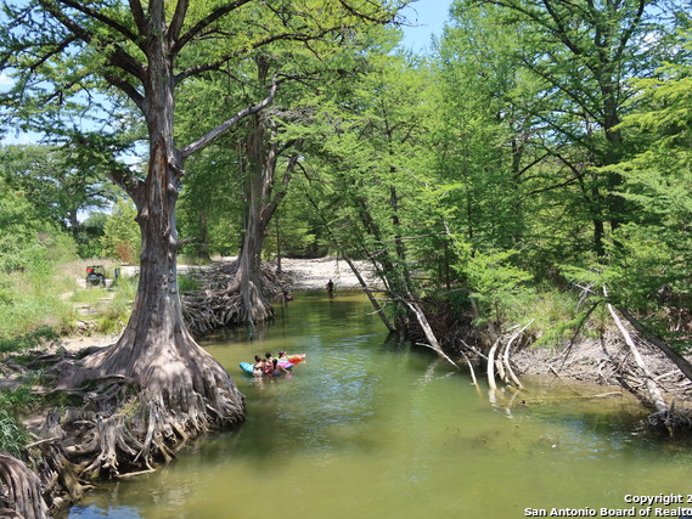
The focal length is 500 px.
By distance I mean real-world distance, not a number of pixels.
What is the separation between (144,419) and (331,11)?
8.27 meters

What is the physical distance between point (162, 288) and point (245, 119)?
11.6 meters

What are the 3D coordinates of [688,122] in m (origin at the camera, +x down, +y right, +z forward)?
(-2.68, 6.67, 9.87)

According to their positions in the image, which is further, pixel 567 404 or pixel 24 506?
pixel 567 404

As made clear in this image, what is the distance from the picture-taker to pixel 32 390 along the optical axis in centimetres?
832

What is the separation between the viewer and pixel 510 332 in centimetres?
1292

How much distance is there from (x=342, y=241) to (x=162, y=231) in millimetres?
8770

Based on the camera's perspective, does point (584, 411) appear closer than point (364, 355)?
Yes

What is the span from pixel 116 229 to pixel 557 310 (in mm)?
35871

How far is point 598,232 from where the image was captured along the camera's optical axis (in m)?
14.2

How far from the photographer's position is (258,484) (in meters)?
7.41

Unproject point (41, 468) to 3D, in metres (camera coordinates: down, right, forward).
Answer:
(2.81, -4.08, 6.51)

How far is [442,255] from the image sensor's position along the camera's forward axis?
52.1 ft

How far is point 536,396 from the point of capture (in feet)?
35.2

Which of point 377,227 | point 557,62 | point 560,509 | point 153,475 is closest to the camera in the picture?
point 560,509

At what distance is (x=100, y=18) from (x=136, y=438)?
721cm

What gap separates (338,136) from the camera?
1552cm

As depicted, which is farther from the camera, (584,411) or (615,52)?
(615,52)

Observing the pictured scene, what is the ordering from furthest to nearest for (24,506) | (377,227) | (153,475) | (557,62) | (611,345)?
(377,227)
(557,62)
(611,345)
(153,475)
(24,506)

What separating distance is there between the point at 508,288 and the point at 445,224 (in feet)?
7.77

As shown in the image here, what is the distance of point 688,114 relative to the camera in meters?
8.89

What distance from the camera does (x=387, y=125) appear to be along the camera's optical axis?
17010 mm

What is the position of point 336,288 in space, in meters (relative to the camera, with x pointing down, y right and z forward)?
(1.97, -0.67, 33.43)
